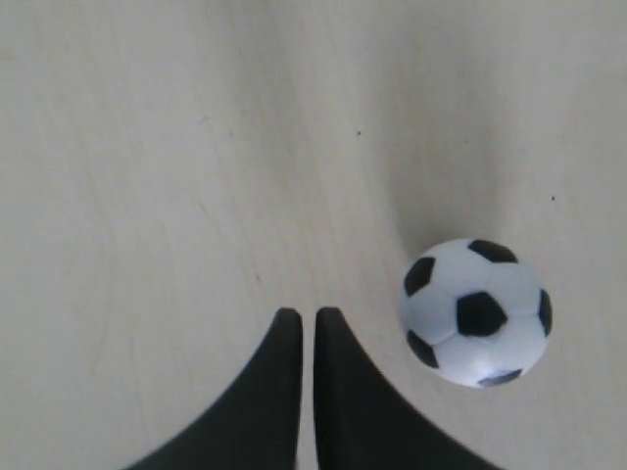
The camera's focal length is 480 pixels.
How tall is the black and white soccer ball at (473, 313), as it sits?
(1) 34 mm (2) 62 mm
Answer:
1
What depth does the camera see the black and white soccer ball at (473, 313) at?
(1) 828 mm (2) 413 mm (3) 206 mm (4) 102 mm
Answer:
4
